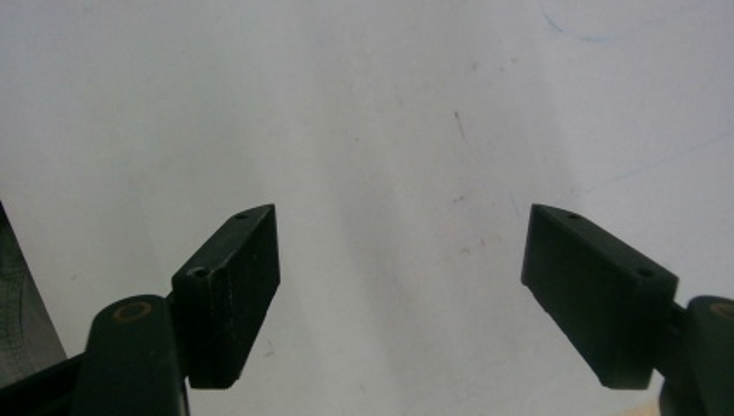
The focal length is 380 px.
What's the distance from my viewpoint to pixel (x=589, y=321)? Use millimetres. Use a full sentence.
Measured from the camera, pixel (x=589, y=321) is 78 mm away.
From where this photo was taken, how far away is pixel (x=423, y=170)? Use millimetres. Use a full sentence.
The z-distance from the camera to pixel (x=423, y=170) is 198 mm.
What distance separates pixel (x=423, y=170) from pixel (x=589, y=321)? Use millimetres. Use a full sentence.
In the real scene, pixel (x=423, y=170) and pixel (x=589, y=321) are separated by 128 mm, point to point.
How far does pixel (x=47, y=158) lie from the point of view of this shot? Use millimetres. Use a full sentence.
From where the picture was taken, pixel (x=47, y=158) is about 192 mm away.
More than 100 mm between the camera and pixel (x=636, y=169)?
yes
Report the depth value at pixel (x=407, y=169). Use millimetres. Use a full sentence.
As far as I can tell, pixel (x=407, y=169) is 198 mm from the camera.
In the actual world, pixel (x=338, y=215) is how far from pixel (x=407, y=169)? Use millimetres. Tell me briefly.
Straight-line distance, pixel (x=338, y=215) to pixel (x=407, y=169): 44 mm.
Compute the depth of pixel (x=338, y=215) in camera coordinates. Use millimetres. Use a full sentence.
The camera is separated from pixel (x=338, y=215) by 197 mm.
